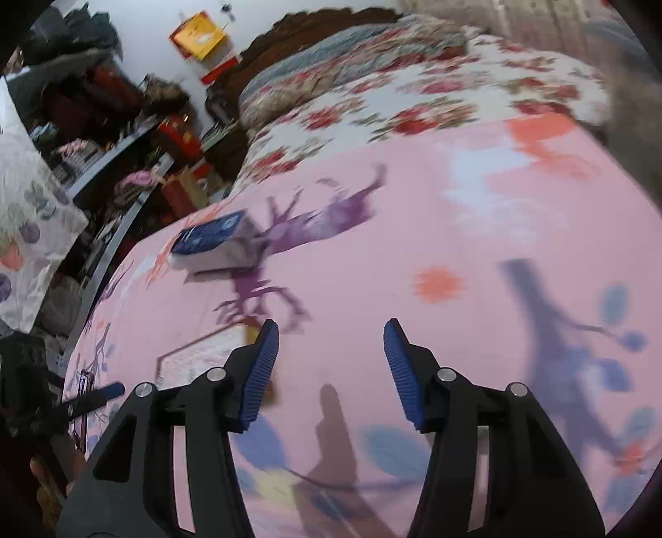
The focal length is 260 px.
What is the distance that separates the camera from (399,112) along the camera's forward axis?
1.839 ft

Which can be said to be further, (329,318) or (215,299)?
(215,299)

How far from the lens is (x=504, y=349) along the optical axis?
12.0cm

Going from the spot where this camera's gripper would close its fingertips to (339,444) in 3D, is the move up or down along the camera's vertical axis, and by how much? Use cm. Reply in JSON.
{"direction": "down", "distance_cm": 7.0}

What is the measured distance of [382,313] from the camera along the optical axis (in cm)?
17.2

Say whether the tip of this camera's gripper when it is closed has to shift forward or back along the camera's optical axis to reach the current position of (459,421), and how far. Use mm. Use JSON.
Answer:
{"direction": "back", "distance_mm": 76}

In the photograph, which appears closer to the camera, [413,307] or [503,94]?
[413,307]

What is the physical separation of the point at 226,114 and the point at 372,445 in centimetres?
228.5

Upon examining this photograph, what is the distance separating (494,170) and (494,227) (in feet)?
0.299

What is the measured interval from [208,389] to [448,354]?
12.9 cm

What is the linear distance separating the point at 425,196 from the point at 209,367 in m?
0.242

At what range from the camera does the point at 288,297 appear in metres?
0.217

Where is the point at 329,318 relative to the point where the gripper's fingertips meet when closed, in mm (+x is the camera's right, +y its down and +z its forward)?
(-2, 3, 57)

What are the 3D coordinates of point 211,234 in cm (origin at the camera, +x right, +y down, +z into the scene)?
(-12.5, -3.2, 24.6)

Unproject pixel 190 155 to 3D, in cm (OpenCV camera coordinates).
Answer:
(-105.9, -83.1, 159.3)

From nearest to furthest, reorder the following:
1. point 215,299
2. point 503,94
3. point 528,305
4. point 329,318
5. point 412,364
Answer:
point 412,364 → point 528,305 → point 329,318 → point 215,299 → point 503,94

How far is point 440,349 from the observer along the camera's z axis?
0.139 m

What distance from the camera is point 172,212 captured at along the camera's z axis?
1450 millimetres

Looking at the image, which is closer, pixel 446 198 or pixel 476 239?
pixel 476 239

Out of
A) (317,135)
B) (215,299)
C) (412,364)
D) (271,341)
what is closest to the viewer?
(412,364)

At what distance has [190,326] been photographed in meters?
0.246

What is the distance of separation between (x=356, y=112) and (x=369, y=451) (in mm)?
795

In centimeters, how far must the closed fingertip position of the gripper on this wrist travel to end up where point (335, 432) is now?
6.4

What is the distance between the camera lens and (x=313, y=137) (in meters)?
0.660

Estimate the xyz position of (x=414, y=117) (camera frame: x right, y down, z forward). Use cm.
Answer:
(19.7, -34.7, 50.3)

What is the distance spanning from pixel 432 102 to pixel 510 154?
431mm

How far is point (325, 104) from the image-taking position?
88.9 centimetres
